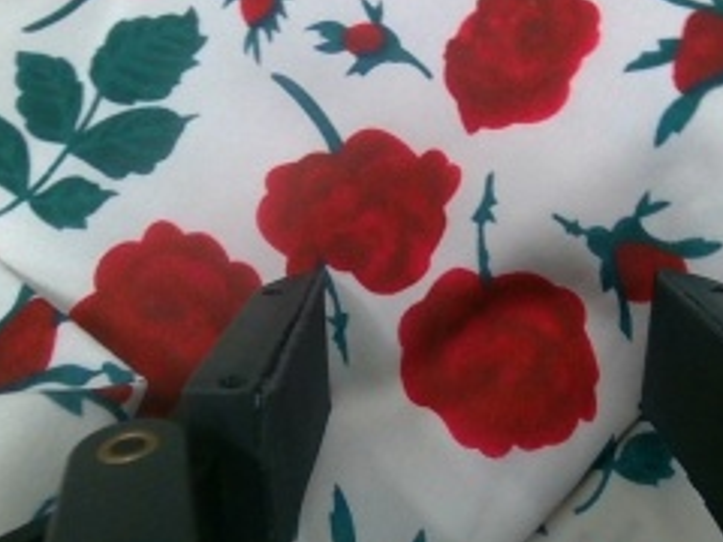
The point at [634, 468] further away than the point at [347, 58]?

no

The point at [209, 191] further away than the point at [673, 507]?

yes

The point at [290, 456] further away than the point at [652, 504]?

no

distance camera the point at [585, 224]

around 10.6 cm

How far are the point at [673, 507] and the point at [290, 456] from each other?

around 6.4 cm

